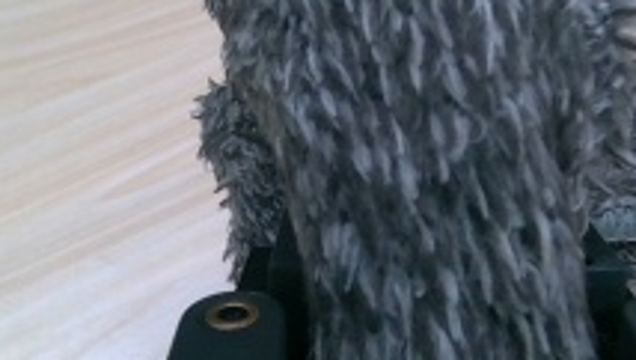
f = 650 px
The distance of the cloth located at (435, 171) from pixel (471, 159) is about 0.4 cm.
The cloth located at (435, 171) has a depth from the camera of 7.1 cm.
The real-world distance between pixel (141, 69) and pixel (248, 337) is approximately 24.2 cm.
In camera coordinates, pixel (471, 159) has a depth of 7.1 cm.
